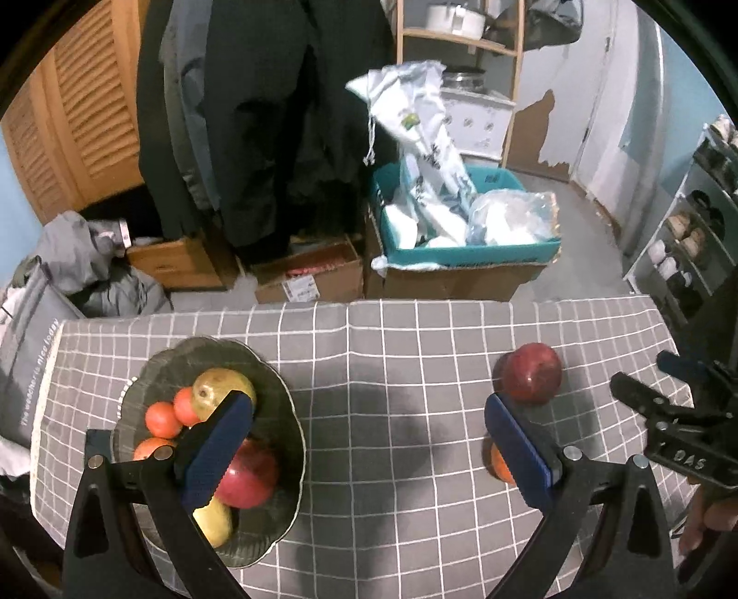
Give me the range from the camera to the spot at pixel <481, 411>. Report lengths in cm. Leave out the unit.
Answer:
27.3
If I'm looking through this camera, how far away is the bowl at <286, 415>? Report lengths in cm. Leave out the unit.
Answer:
23.6
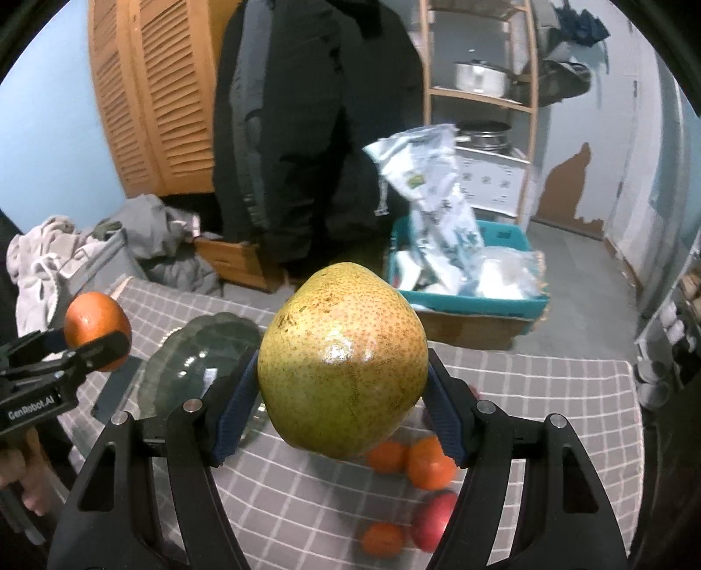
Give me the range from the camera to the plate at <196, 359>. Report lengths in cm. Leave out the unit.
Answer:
40.4
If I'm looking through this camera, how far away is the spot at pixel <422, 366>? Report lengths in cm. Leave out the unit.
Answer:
9.0
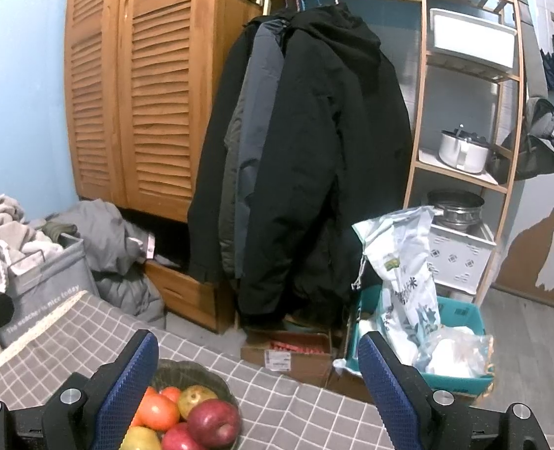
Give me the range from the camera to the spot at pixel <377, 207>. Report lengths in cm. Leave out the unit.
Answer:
67.5
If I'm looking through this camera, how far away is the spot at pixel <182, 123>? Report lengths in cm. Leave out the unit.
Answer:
77.2
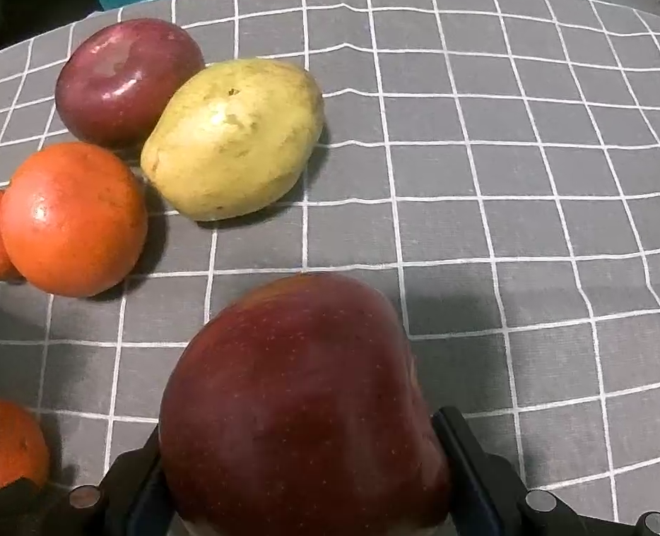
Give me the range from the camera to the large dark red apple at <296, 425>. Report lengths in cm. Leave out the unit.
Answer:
6.9
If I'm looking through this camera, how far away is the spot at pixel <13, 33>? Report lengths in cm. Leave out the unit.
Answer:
46.4
